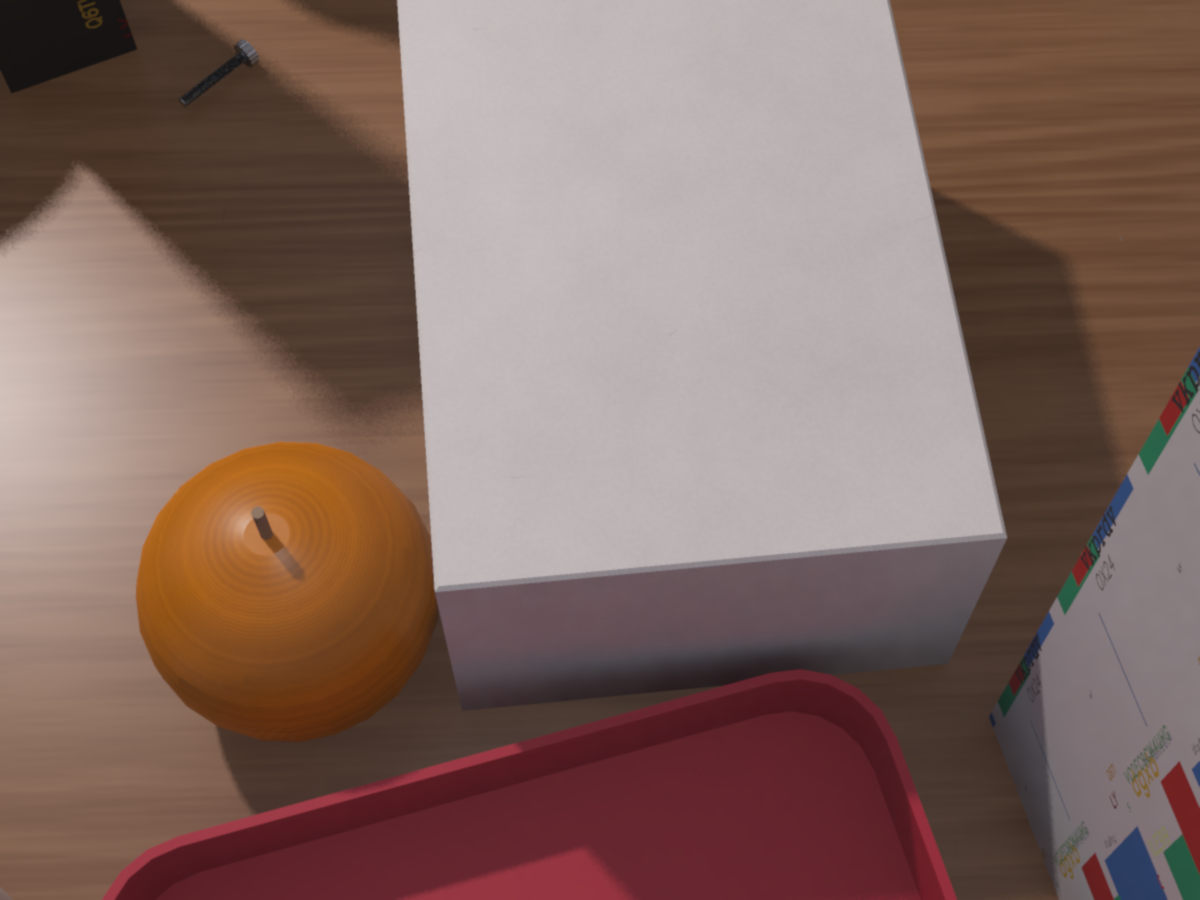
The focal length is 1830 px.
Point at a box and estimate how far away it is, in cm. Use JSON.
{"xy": [685, 348], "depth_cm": 36.2}
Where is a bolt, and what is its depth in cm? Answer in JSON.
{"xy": [225, 69], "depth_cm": 47.6}
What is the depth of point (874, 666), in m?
0.402
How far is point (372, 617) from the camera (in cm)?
36.0
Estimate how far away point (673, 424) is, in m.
0.354
